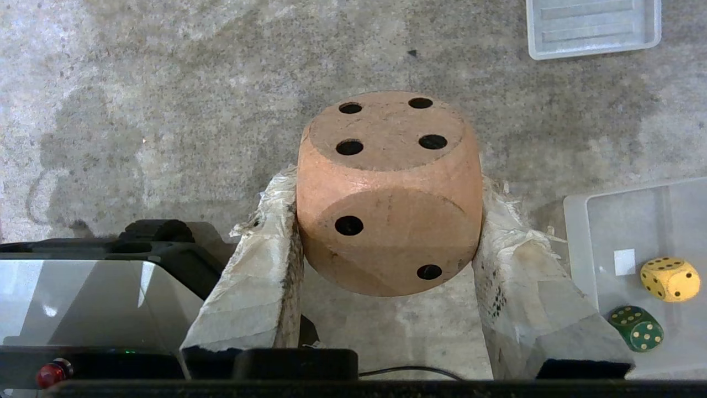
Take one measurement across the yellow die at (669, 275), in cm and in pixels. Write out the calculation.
True size ≈ 6.7 cm
Edges: (669, 257), (669, 302)
Size in pixels = 302 - 257 = 45 px
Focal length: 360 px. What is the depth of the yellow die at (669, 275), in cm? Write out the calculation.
Depth = focal length * true size / size in pixels = 360 * 6.7 / 45 = 53.6 cm
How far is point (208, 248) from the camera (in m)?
0.61
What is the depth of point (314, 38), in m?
0.56
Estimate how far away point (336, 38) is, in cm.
55.3
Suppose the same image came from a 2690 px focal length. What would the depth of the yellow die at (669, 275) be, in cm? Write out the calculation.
Depth = focal length * true size / size in pixels = 2690 * 6.7 / 45 = 400.5 cm
